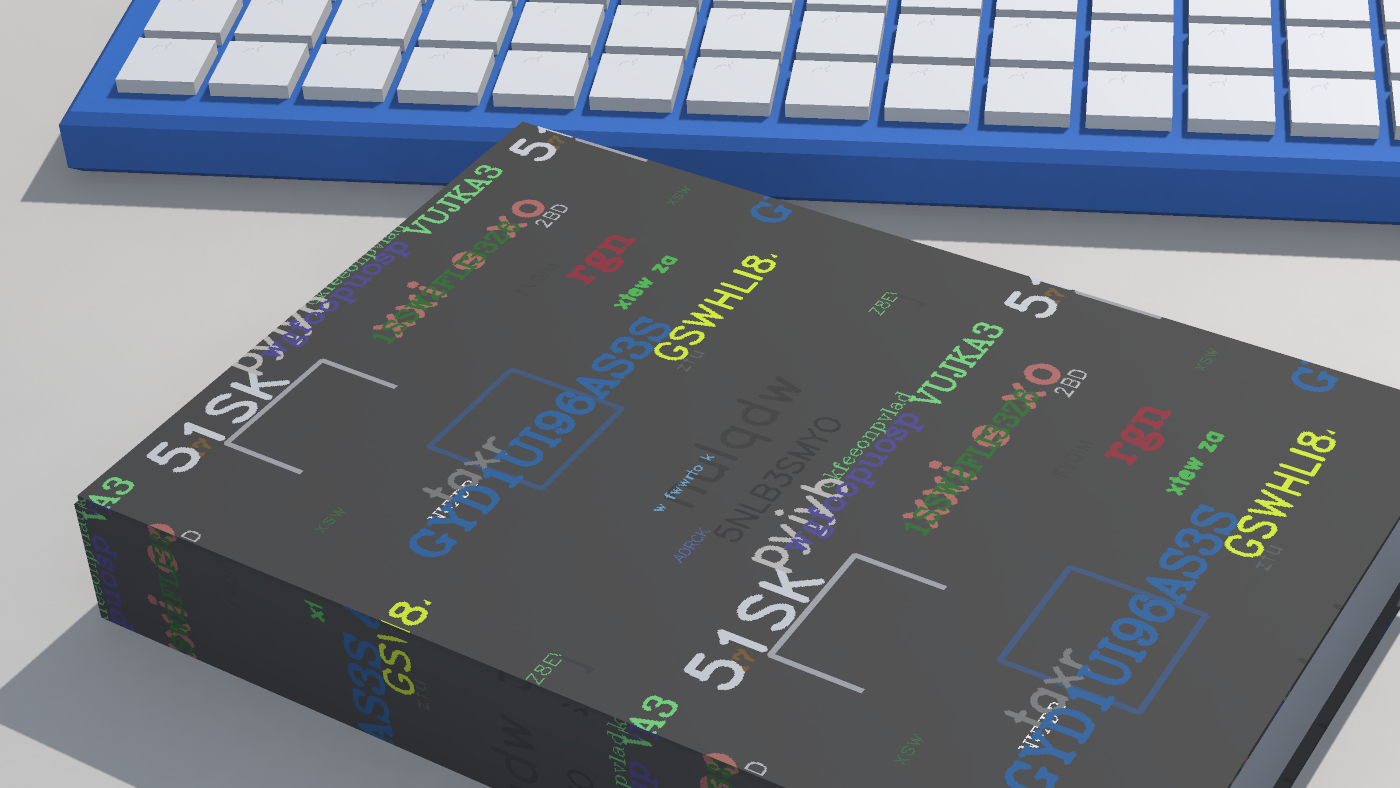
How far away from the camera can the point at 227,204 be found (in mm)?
544

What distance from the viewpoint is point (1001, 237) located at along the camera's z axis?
0.523 metres

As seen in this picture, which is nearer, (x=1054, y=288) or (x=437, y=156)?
(x=1054, y=288)

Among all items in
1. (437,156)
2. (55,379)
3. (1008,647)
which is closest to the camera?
(1008,647)

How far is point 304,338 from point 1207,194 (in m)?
0.172

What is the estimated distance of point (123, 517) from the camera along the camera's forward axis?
1.417 feet

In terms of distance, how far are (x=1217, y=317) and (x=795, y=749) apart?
154mm

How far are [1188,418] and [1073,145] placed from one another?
97 millimetres

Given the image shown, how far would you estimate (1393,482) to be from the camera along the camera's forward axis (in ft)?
1.391

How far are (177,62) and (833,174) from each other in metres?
0.134

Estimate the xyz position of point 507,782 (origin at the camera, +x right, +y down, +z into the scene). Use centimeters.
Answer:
(-2.9, 5.8, 41.3)

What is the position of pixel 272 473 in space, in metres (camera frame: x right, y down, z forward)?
(-0.067, 0.012, 0.438)

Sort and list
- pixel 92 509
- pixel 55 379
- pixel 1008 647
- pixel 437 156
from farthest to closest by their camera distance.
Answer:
pixel 437 156, pixel 55 379, pixel 92 509, pixel 1008 647

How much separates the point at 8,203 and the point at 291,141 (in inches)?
2.28

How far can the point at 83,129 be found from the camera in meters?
0.547

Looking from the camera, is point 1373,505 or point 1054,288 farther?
point 1054,288

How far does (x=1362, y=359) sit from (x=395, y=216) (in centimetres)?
18.4

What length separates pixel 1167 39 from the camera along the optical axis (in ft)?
1.785

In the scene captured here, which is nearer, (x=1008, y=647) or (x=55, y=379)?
(x=1008, y=647)

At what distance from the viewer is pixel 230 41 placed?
0.560 metres

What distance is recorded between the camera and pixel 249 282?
1.714 feet

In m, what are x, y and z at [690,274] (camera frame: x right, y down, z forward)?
(-0.002, -0.020, 0.475)

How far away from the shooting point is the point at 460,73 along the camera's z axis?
546 mm
